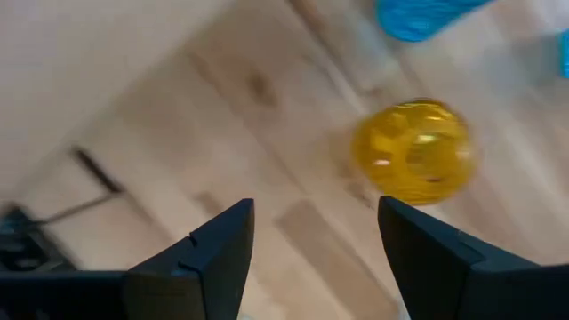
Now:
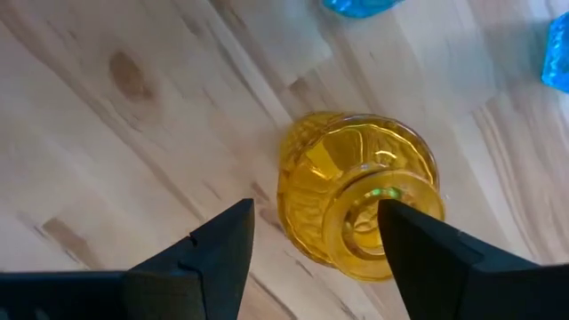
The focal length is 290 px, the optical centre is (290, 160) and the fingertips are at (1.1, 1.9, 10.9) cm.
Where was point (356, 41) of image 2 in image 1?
[414, 57]
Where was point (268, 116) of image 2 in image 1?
[353, 113]
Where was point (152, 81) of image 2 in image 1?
[274, 92]
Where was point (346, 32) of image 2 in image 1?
[406, 52]
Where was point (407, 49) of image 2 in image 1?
[452, 61]
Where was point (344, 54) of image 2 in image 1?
[406, 67]
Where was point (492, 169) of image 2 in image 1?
[530, 145]
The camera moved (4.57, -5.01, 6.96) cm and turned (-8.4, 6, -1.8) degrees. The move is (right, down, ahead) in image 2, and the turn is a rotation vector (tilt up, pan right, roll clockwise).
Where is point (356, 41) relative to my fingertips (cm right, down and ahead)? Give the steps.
Same point in image 1: (414, 57)
Lens distortion: small
Without the rotation = (414, 57) rotated by (8.4, -6, 1.8) degrees = (390, 15)
Disparity in x = 390 − 356 = 34 px
Pixels from centre = 390 − 290 = 100 px
Depth = (focal length × move right − pixels from centre × move ahead) ÷ disparity = (290 × 4.57 − 100 × 6.96) ÷ 34 = (1325.3 − 696) ÷ 34 = 629.3 ÷ 34 = 18.5 cm
Right of the camera = (x − centre x) × depth ÷ focal length = (356 − 290) × 18.5 ÷ 290 = 4.2 cm
Down from the camera = (y − centre y) × depth ÷ focal length = (41 − 160) × 18.5 ÷ 290 = -7.6 cm
From the fingertips = (right, down, depth) − fingertips = (4.2, -7.6, 18.5) − (1.1, 1.9, 10.9) = (3.1, -9.5, 7.6) cm
Would the fingertips close on that exact spot? no
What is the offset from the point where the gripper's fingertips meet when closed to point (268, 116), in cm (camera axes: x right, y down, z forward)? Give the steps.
Same point in image 1: (353, 113)
Lens distortion: small
Without the rotation = (353, 113) rotated by (8.4, -6, 1.8) degrees = (326, 71)
Disparity in x = 326 − 268 = 58 px
Pixels from centre = 326 − 290 = 36 px
Depth = (focal length × move right − pixels from centre × move ahead) ÷ disparity = (290 × 4.57 − 36 × 6.96) ÷ 58 = (1325.3 − 250.56) ÷ 58 = 1074.74 ÷ 58 = 18.5 cm
Right of the camera = (x − centre x) × depth ÷ focal length = (268 − 290) × 18.5 ÷ 290 = -1.4 cm
Down from the camera = (y − centre y) × depth ÷ focal length = (116 − 160) × 18.5 ÷ 290 = -2.8 cm
From the fingertips = (right, down, depth) − fingertips = (-1.4, -2.8, 18.5) − (1.1, 1.9, 10.9) = (-2.5, -4.7, 7.6) cm
Would the fingertips close on that exact spot? no
